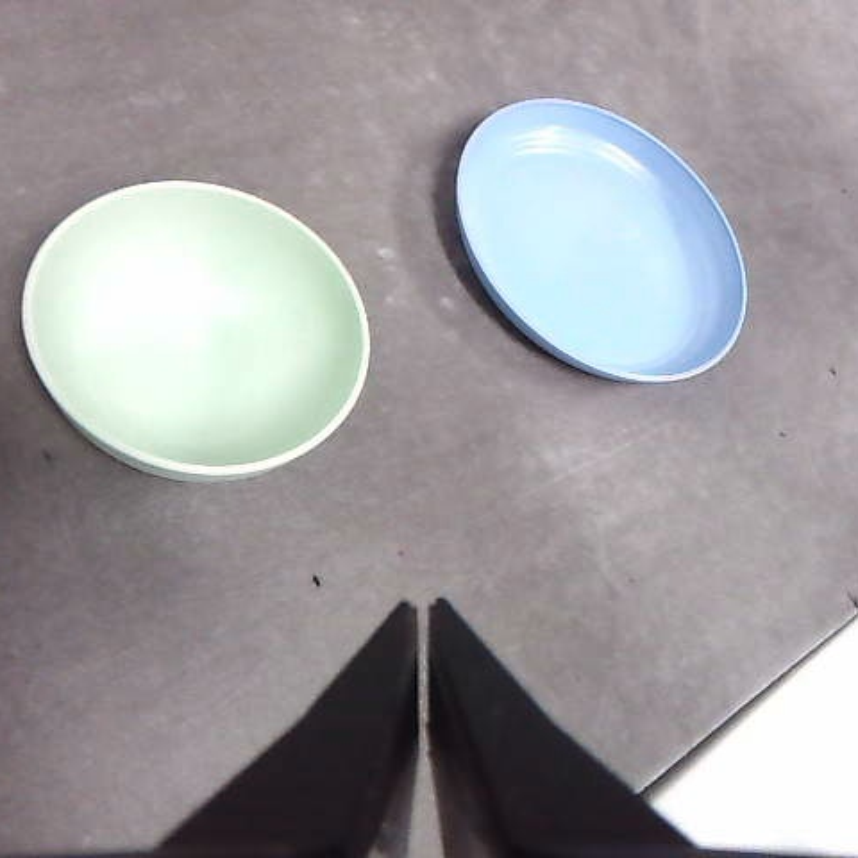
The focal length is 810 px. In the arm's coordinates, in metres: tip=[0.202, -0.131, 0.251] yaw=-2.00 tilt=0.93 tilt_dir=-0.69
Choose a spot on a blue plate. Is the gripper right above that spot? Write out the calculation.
Blue plate: at (599, 242)
Where the gripper would land: (232, 794)
Error right in the picture ≈ 0.190 m
Error up in the picture ≈ 0.327 m
Picture right, in the arm's axes = (cos(yaw), sin(yaw)) = (cos(-2.00), sin(-2.00)) = (-0.416, -0.909)
Picture up, in the arm's axes = (-sin(yaw), cos(yaw)) = (0.909, -0.416)
Move = error right * picture right + error up * picture up = 0.190 * (-0.416, -0.909) + 0.327 * (0.909, -0.416) = (0.218, -0.309) m
New position = tip + move = (0.202, -0.131) + (0.218, -0.309) = (0.420, -0.440) m
Length of the move = sqrt(0.218^2 + (-0.309)^2) = 0.378 m
Lined up (within 0.02 m)? 0.378 >= 0.02, so no
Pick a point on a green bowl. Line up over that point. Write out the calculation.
Green bowl: at (193, 322)
Where the gripper would land: (232, 794)
Error right in the picture ≈ -0.045 m
Error up in the picture ≈ 0.198 m
Picture right, in the arm's axes = (cos(yaw), sin(yaw)) = (cos(-2.00), sin(-2.00)) = (-0.416, -0.909)
Picture up, in the arm's axes = (-sin(yaw), cos(yaw)) = (0.909, -0.416)
Move = error right * picture right + error up * picture up = -0.045 * (-0.416, -0.909) + 0.198 * (0.909, -0.416) = (0.199, -0.041) m
New position = tip + move = (0.202, -0.131) + (0.199, -0.041) = (0.401, -0.172) m
Length of the move = sqrt(0.199^2 + (-0.041)^2) = 0.203 m
Lined up to begin with (within 0.02 m)? 0.203 >= 0.02, so no
